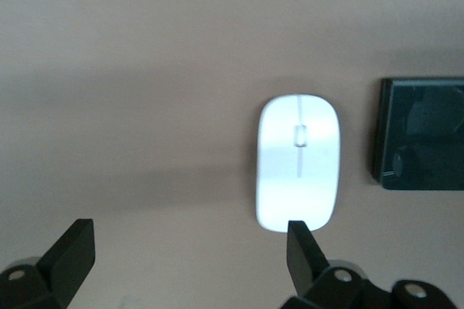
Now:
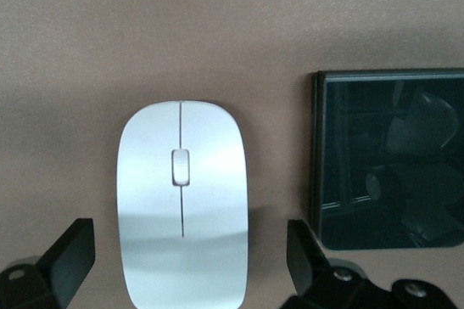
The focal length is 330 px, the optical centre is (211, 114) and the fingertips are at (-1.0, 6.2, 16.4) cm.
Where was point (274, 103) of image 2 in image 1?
[356, 96]
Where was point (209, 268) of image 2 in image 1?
[313, 196]
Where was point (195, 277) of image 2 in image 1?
[303, 200]
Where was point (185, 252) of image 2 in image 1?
[299, 185]
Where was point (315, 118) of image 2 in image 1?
[382, 107]
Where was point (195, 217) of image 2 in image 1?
[306, 165]
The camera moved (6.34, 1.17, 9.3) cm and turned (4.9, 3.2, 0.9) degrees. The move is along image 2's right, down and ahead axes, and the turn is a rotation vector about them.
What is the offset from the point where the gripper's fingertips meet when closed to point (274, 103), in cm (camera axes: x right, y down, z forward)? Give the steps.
In image 1: (356, 96)
Lens distortion: small
With the camera's turn undone = (356, 96) rotated by (-4.9, -3.2, -0.9) degrees = (334, 122)
Parallax in x = 334 - 274 = 60 px
Pixels from centre = 334 - 211 = 123 px
Depth = (focal length * move right - pixels from centre * move ahead) / parallax = (330 * 6.34 - 123 * 9.3) / 60 = (2092.2 - 1143.9) / 60 = 948.3 / 60 = 15.8 cm
Right of the camera = (x - centre x) * depth / focal length = (274 - 211) * 15.8 / 330 = 3.0 cm
Down from the camera = (y - centre y) * depth / focal length = (103 - 114) * 15.8 / 330 = -0.5 cm
Offset = (right, down, depth) - fingertips = (3.0, -0.5, 15.8) - (-1.0, 6.2, 16.4) = (4.0, -6.7, -0.6) cm
Would the fingertips close on that exact spot? no
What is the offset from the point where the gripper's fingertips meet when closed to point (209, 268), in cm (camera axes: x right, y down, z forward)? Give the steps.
In image 1: (313, 196)
Lens distortion: small
With the camera's turn undone = (313, 196) rotated by (-4.9, -3.2, -0.9) degrees = (297, 224)
Parallax in x = 297 - 209 = 88 px
Pixels from centre = 297 - 211 = 86 px
Depth = (focal length * move right - pixels from centre * move ahead) / parallax = (330 * 6.34 - 86 * 9.3) / 88 = (2092.2 - 799.8) / 88 = 1292.4 / 88 = 14.7 cm
Right of the camera = (x - centre x) * depth / focal length = (209 - 211) * 14.7 / 330 = -0.1 cm
Down from the camera = (y - centre y) * depth / focal length = (268 - 114) * 14.7 / 330 = 6.9 cm
Offset = (right, down, depth) - fingertips = (-0.1, 6.9, 14.7) - (-1.0, 6.2, 16.4) = (0.9, 0.7, -1.7) cm
Would the fingertips close on that exact spot? yes
